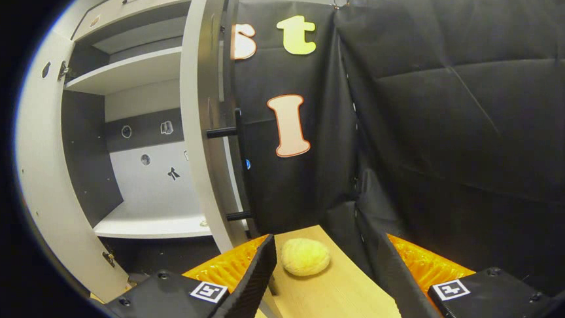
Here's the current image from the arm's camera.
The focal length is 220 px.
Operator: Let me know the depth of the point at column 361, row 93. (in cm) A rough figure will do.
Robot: The depth is 83 centimeters.
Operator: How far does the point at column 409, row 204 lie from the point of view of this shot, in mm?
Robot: The depth is 684 millimeters.
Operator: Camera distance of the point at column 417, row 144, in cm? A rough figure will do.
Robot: Approximately 58 centimeters.
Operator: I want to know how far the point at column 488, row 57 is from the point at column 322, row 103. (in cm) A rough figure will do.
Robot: Somewhere around 76 centimeters.
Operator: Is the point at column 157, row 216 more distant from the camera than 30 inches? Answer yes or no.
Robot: No
